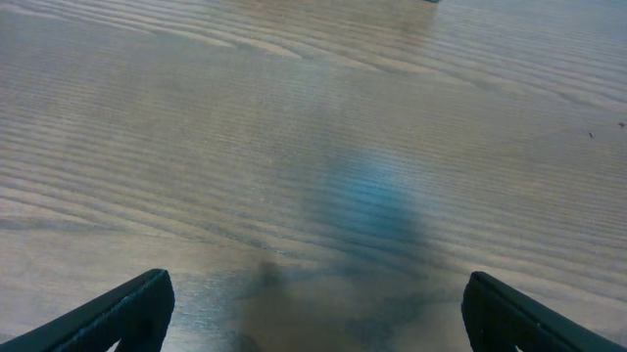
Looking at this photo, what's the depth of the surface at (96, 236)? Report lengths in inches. 7.5
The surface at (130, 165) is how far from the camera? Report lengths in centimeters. 21.8
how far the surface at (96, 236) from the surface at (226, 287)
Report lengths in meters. 0.087
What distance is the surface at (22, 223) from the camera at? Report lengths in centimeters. 19.2
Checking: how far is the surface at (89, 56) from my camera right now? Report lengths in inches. 10.6
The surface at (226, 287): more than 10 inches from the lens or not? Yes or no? No.
